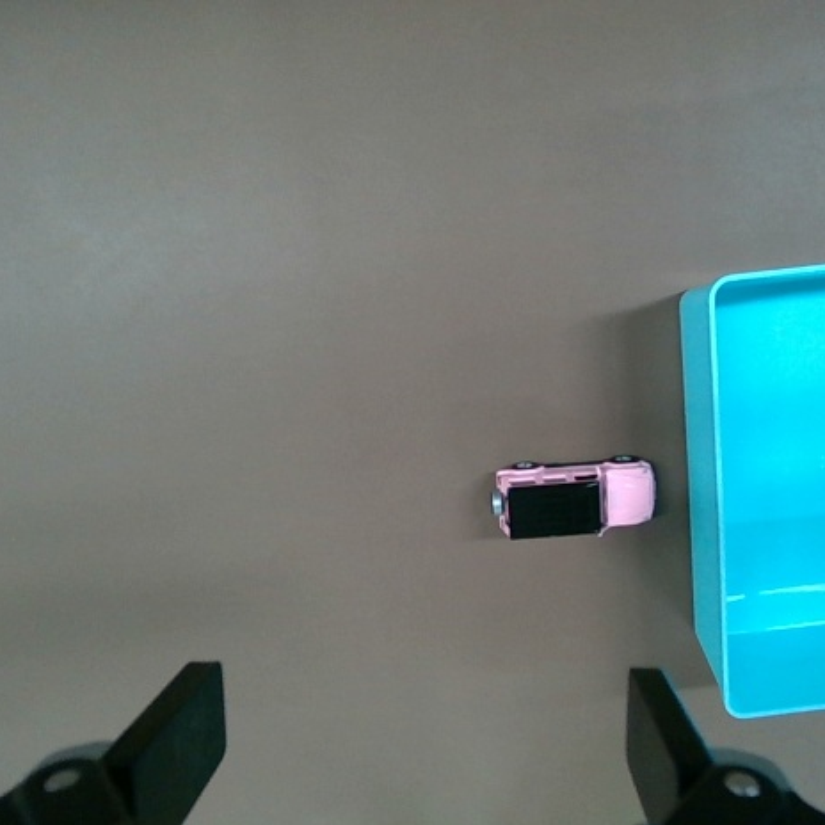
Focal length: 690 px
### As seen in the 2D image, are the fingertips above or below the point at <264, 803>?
above

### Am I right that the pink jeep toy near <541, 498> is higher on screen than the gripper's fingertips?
yes

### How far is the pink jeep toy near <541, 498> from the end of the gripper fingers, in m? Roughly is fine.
0.37

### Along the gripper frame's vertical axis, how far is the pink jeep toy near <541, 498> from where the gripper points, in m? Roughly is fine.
down by 0.04

